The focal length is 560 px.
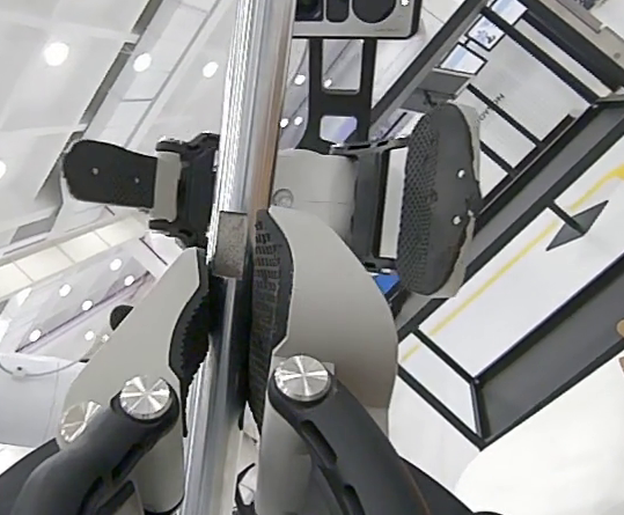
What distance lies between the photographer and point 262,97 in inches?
4.83

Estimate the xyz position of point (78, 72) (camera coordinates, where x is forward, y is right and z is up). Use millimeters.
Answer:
(4660, -2128, 1588)

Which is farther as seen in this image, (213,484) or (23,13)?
(23,13)

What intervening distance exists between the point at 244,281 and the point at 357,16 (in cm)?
16.8

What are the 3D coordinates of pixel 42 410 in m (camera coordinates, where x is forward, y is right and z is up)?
(0.496, -0.260, -0.148)

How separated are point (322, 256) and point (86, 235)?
6.301m

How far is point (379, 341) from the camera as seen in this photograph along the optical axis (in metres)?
0.101

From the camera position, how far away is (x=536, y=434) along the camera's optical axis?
1.969 feet

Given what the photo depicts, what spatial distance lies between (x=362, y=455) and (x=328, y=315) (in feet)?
0.095

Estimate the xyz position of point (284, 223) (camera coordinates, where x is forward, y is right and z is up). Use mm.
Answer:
(115, -8, 6)

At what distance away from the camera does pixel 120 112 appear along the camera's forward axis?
537.6 centimetres

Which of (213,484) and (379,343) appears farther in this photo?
(213,484)

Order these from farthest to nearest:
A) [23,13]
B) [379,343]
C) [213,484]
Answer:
1. [23,13]
2. [213,484]
3. [379,343]

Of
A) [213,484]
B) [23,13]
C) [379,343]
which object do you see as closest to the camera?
[379,343]

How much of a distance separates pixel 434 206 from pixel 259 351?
81 mm

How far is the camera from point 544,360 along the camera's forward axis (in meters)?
1.397

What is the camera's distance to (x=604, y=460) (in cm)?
48.4

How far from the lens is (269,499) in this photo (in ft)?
0.311

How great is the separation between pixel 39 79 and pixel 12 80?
10.87 inches

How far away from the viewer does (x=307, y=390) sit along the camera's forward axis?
0.284 ft

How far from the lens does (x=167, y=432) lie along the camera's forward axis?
85mm

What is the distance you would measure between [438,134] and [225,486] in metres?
0.118
